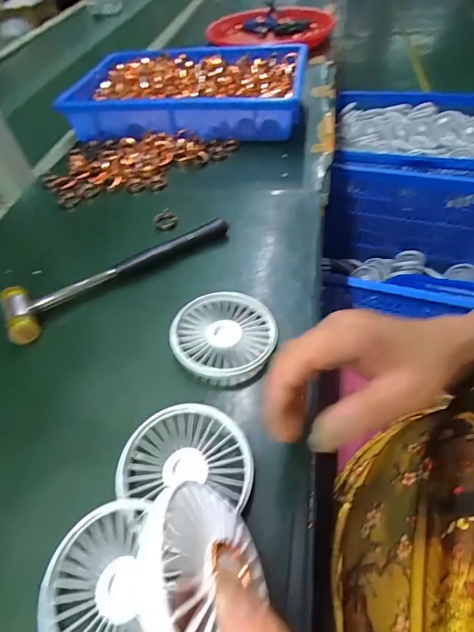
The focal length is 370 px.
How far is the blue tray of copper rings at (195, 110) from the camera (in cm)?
60.1
